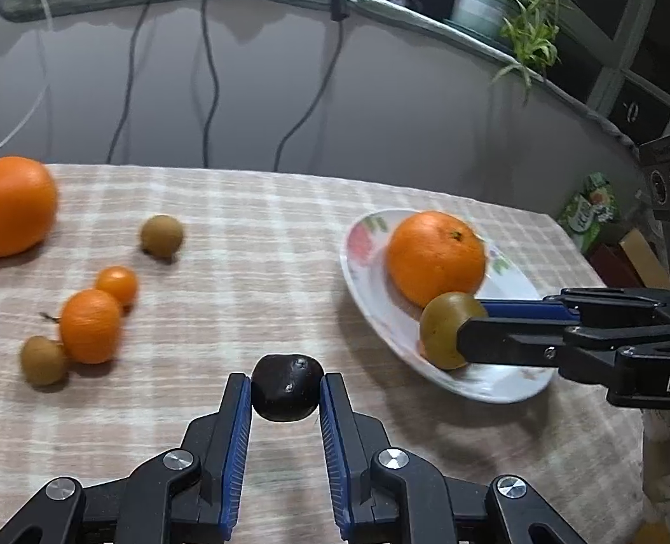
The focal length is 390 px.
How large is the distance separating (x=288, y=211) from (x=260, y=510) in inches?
9.31

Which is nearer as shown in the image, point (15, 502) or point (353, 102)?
point (15, 502)

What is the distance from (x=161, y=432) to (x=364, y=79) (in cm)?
50.8

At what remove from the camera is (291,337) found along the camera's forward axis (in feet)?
0.75

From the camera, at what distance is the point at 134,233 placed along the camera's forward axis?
24.4cm

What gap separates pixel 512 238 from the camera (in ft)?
1.45

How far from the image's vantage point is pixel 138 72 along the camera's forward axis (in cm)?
39.4

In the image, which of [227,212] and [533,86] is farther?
[533,86]

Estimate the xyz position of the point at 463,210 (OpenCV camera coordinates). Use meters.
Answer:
(0.155, -0.073, 0.448)

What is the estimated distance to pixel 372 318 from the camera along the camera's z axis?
21.3cm

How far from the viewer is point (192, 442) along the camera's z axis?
8.2cm

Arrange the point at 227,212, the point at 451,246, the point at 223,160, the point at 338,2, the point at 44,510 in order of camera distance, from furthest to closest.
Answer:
the point at 223,160
the point at 338,2
the point at 227,212
the point at 451,246
the point at 44,510

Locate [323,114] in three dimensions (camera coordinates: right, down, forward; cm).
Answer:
(-1.2, -22.5, 52.8)

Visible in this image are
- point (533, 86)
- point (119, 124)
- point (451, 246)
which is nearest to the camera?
point (451, 246)

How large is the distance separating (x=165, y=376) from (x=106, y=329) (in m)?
0.04

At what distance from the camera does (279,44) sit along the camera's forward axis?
17.05 inches

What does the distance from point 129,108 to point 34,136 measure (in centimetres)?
14.2

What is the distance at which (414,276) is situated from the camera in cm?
25.2

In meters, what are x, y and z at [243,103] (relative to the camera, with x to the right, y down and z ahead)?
(-0.116, -0.226, 0.477)

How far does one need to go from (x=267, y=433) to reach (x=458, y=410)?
0.391 ft

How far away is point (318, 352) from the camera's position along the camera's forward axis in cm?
22.7

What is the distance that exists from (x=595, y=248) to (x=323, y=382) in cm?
96.1

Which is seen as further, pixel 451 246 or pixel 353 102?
pixel 353 102
